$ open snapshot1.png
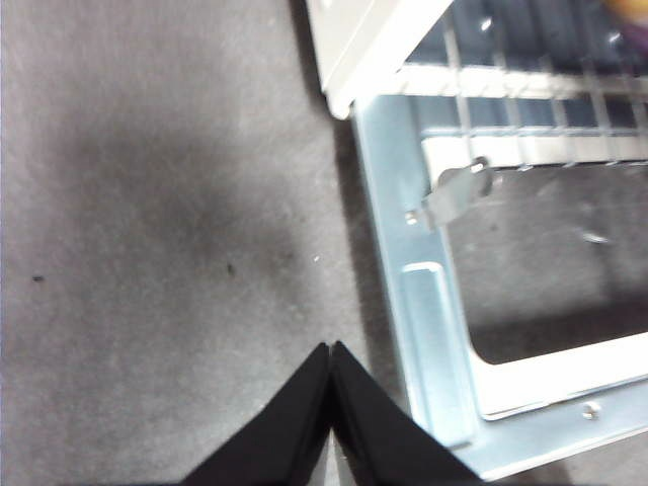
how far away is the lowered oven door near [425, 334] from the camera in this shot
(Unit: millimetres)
186
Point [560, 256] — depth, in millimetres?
272
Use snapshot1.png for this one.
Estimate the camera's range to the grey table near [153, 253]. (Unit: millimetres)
201
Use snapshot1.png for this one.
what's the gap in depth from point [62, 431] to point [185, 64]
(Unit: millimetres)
52
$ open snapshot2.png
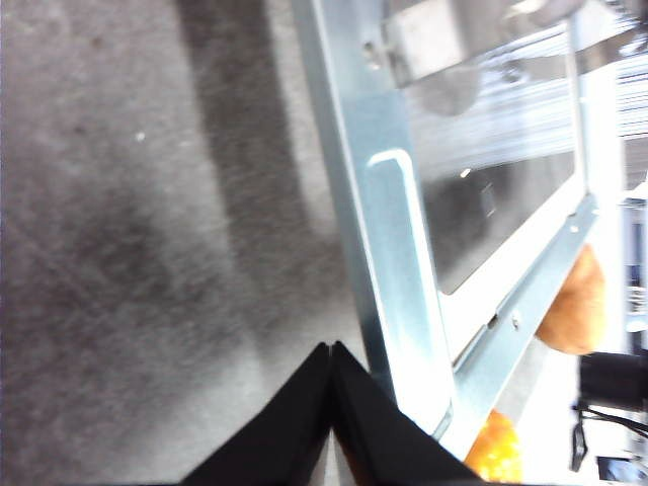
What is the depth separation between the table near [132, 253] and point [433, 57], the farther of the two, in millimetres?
37
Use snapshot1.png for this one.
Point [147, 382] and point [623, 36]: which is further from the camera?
point [623, 36]
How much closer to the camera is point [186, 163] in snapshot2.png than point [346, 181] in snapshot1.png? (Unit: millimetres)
121
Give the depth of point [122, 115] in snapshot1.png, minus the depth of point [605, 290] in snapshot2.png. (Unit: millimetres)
-111
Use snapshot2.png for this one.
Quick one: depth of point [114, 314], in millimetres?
103
